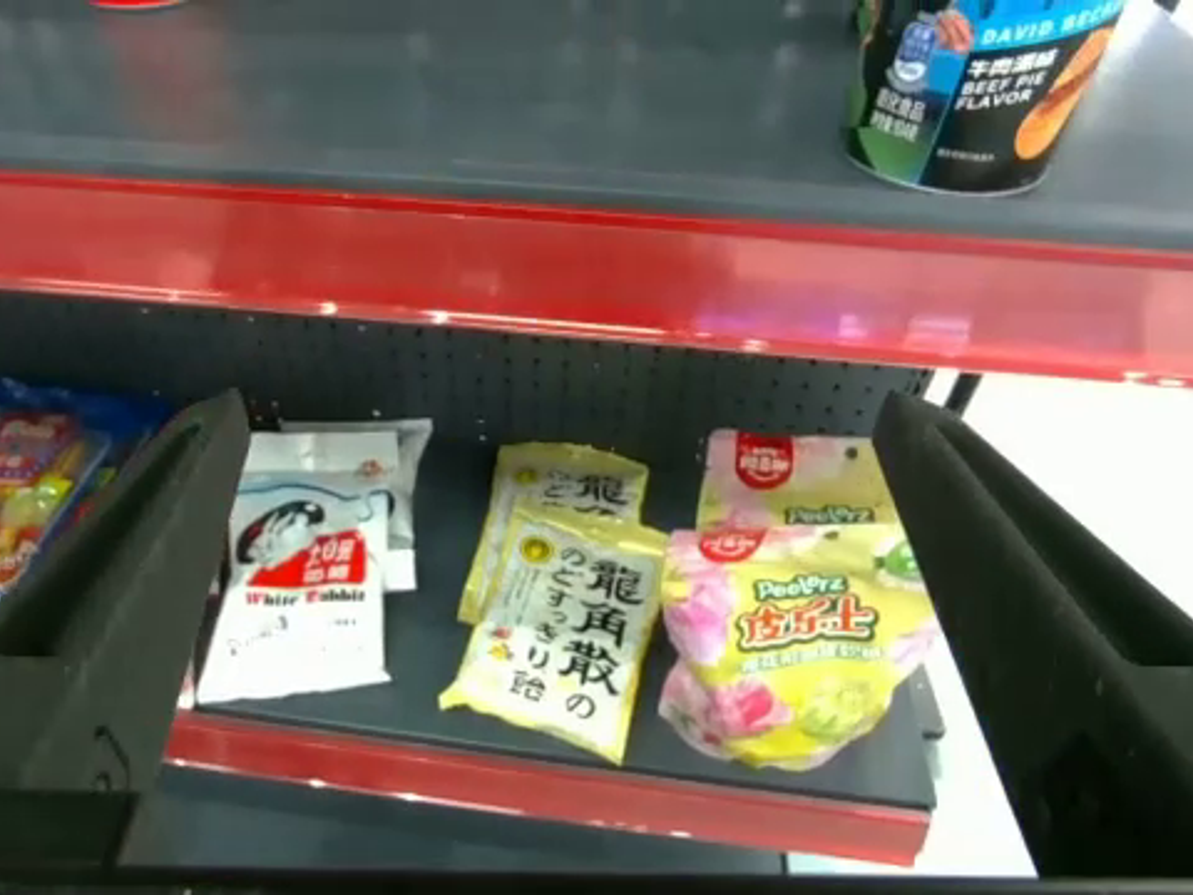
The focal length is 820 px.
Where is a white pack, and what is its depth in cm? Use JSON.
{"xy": [294, 642], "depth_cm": 60.0}
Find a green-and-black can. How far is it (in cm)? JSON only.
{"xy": [980, 65], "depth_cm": 22.5}
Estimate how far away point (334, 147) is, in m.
0.279
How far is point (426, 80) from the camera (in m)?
0.328
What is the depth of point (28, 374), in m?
0.794
